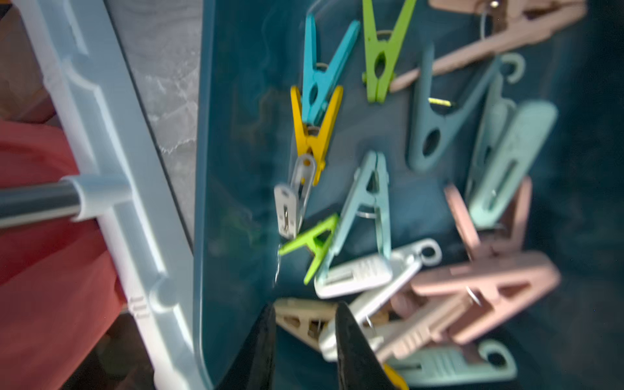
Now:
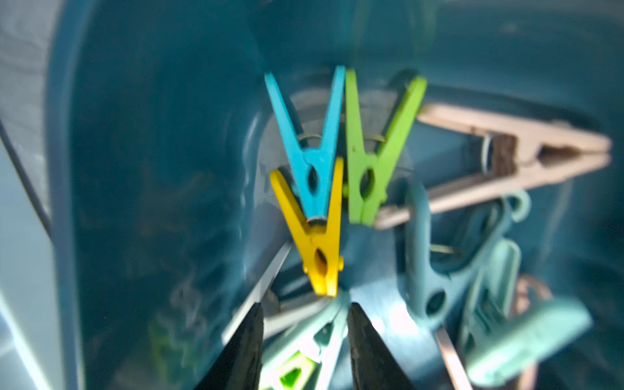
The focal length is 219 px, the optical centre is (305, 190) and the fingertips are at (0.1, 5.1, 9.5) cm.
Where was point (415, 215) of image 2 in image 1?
[421, 72]
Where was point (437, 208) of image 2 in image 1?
[441, 65]
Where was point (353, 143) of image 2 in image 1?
[368, 34]
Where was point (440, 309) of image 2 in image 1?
[435, 149]
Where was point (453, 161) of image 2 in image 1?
[458, 37]
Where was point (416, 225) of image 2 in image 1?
[422, 77]
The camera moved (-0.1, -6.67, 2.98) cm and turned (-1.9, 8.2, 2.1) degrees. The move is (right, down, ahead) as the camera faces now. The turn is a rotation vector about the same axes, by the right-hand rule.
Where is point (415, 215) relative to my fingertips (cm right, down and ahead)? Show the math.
Match in image 1: (421, 72)
Lens distortion: small, but non-square pixels can throw off triangulation
Estimated depth ~ 8.0 cm
Right of the camera = (x - centre x) * depth / focal length = (415 - 305) * 8.0 / 219 = 4.0 cm
Down from the camera = (y - centre y) * depth / focal length = (215 - 190) * 8.0 / 219 = 0.9 cm
From the fingertips = (right, down, depth) - fingertips = (4.0, 0.9, 8.0) - (0.1, 5.1, 9.5) = (3.9, -4.2, -1.5) cm
Is that point where the fingertips would close? no
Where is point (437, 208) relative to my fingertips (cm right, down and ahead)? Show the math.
Match in image 1: (441, 65)
Lens distortion: small, but non-square pixels can throw off triangulation
Estimated depth ~ 8.1 cm
Right of the camera = (x - centre x) * depth / focal length = (437 - 305) * 8.1 / 219 = 4.9 cm
Down from the camera = (y - centre y) * depth / focal length = (208 - 190) * 8.1 / 219 = 0.7 cm
From the fingertips = (right, down, depth) - fingertips = (4.9, 0.7, 8.1) - (0.1, 5.1, 9.5) = (4.8, -4.4, -1.4) cm
Is that point where the fingertips would close? no
